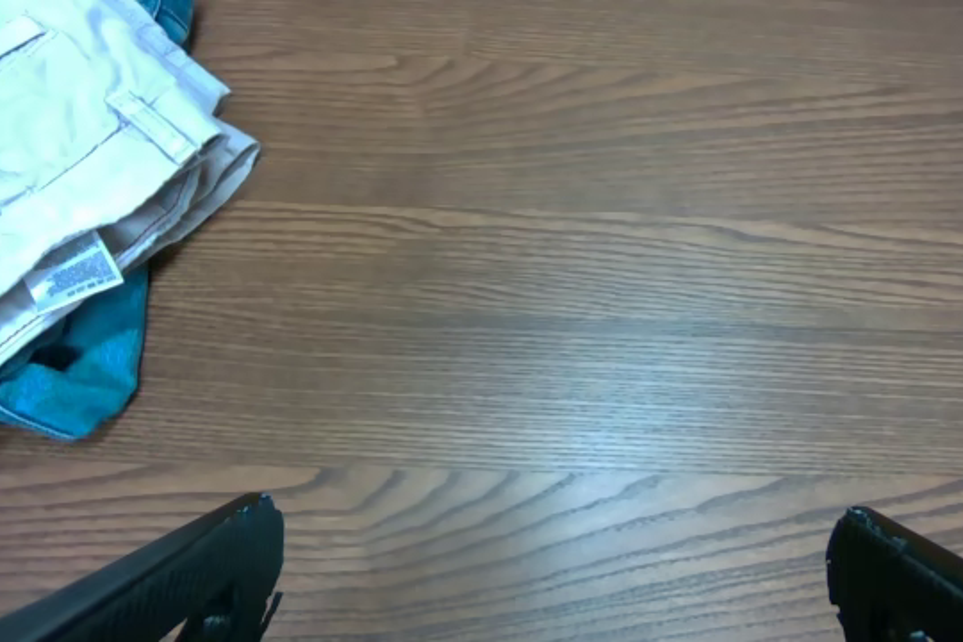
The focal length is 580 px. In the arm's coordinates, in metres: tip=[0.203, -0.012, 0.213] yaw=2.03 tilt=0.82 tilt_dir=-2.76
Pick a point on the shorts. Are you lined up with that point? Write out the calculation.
Shorts: pixel (86, 163)
Where the gripper would land if lowered vertically: (523, 534)
Error right in the image ≈ -0.227 m
Error up in the image ≈ 0.173 m
Image right, in the arm's axes = (cos(yaw), sin(yaw)) = (cos(2.03), sin(2.03)) = (-0.443, 0.896)
Image up, in the arm's axes = (-sin(yaw), cos(yaw)) = (-0.896, -0.443)
Move = error right * image right + error up * image up = -0.227 * (-0.443, 0.896) + 0.173 * (-0.896, -0.443) = (-0.054, -0.280) m
Target = tip + move = (0.203, -0.012) + (-0.054, -0.280) = (0.149, -0.292) m
Distance to move = sqrt((-0.054)^2 + (-0.280)^2) = 0.285 m
Lined up (within 0.02 m)? 0.285 >= 0.02, so no
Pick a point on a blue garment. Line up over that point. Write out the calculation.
Blue garment: pixel (77, 364)
Where the gripper would land if lowered vertically: (523, 534)
Error right in the image ≈ -0.235 m
Error up in the image ≈ 0.080 m
Image right, in the arm's axes = (cos(yaw), sin(yaw)) = (cos(2.03), sin(2.03)) = (-0.443, 0.896)
Image up, in the arm's axes = (-sin(yaw), cos(yaw)) = (-0.896, -0.443)
Move = error right * image right + error up * image up = -0.235 * (-0.443, 0.896) + 0.080 * (-0.896, -0.443) = (0.032, -0.246) m
Target = tip + move = (0.203, -0.012) + (0.032, -0.246) = (0.235, -0.258) m
Distance to move = sqrt(0.032^2 + (-0.246)^2) = 0.248 m
Lined up to begin with (within 0.02 m)? 0.248 >= 0.02, so no
